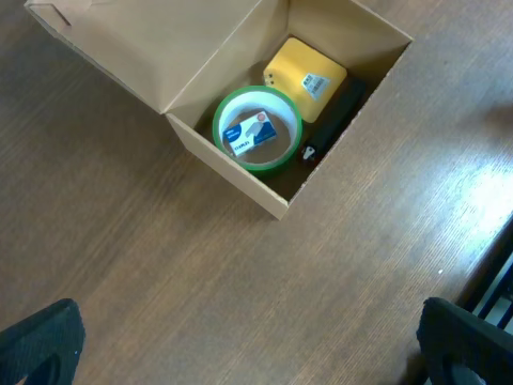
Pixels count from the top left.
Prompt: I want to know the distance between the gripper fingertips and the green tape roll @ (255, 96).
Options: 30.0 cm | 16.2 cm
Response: 30.0 cm

